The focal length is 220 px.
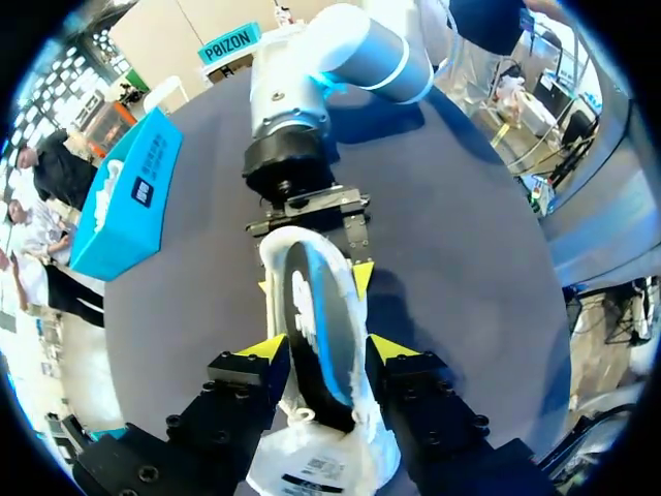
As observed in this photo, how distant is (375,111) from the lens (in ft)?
1.084

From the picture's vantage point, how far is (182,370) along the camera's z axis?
254 millimetres

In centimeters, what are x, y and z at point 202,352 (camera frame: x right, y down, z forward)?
(-18.4, 14.6, 25.7)

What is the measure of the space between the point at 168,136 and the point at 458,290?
2.226ft

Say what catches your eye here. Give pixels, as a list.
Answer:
- printed tongue tag (309, 471)

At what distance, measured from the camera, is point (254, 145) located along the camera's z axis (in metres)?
0.153

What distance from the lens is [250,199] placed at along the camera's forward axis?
1.041 ft

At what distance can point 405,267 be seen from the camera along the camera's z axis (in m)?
0.242

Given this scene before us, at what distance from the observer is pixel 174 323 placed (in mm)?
281

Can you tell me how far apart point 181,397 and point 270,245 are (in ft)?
1.082

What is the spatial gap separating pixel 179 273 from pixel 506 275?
19.27 inches

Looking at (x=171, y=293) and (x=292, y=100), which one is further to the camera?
(x=171, y=293)

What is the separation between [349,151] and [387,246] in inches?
6.40

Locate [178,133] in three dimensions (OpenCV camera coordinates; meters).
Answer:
(-0.416, -0.329, 0.429)

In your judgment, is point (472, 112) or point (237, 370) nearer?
point (237, 370)

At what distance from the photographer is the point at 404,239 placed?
25.2 cm

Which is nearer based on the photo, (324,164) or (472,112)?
(324,164)

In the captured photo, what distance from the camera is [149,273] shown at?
32.5 centimetres
